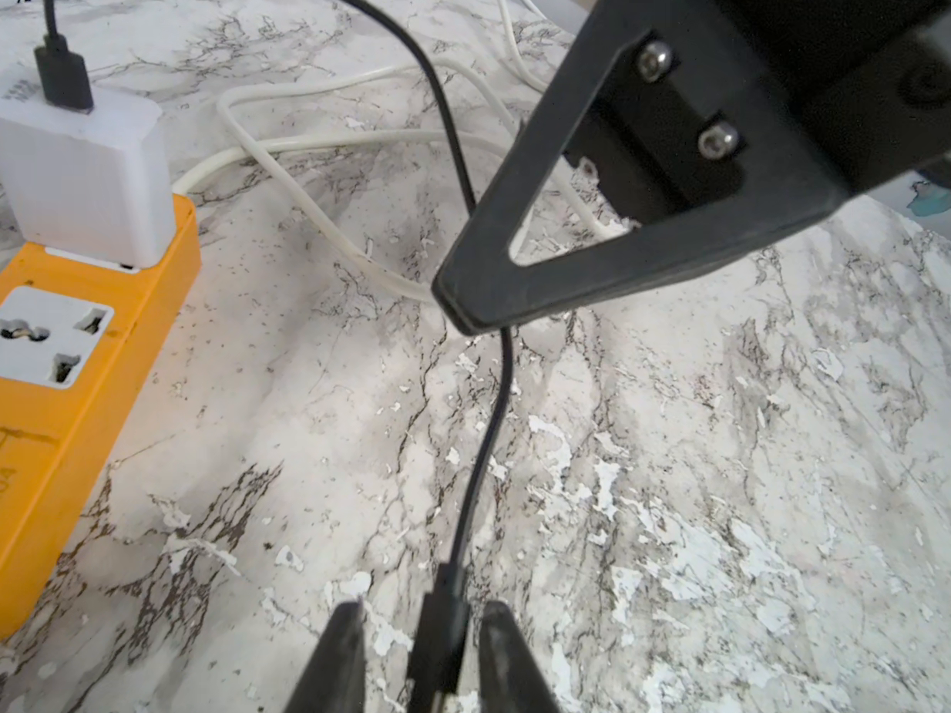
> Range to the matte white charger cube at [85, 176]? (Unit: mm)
roughly 170 millimeters
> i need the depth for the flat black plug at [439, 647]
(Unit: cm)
roughly 9.0 centimeters
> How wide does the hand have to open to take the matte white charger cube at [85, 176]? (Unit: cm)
roughly 5.8 centimeters
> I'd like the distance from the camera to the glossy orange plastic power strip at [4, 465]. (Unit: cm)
roughly 14.6 centimeters
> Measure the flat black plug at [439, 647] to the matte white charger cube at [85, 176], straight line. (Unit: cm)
roughly 16.9 centimeters
